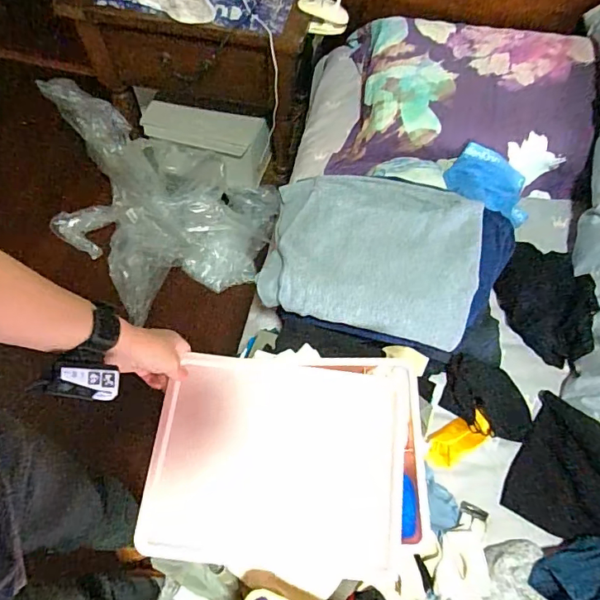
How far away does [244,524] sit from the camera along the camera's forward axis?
57.9cm

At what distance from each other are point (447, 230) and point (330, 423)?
0.35m

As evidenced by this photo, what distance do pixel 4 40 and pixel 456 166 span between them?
1.64 meters

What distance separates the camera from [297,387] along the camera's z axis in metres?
0.64

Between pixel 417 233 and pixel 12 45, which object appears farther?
pixel 12 45

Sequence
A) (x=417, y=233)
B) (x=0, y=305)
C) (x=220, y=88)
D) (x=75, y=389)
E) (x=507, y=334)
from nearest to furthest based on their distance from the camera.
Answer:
(x=0, y=305) < (x=75, y=389) < (x=417, y=233) < (x=507, y=334) < (x=220, y=88)

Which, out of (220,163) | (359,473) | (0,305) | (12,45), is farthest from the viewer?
(12,45)

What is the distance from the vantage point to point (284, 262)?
713mm

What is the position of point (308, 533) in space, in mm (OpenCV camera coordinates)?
(11, 284, 577)

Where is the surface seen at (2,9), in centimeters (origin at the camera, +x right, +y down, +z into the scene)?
(-94.8, -92.4, 150.8)

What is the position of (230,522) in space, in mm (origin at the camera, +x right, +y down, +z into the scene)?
(-84, 271, 578)

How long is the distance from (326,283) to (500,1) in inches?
34.81

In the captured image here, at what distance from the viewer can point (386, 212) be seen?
0.74 meters

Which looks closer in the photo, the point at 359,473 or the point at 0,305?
the point at 0,305

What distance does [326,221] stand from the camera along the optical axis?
0.74m

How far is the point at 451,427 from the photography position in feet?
2.62

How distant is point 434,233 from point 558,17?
78.0 centimetres

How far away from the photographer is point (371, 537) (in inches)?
22.56

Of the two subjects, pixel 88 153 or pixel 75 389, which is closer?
pixel 75 389

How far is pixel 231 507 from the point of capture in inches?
23.07

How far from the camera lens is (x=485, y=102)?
97.1cm

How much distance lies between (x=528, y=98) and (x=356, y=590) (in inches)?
37.26

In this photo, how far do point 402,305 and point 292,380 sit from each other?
0.19m
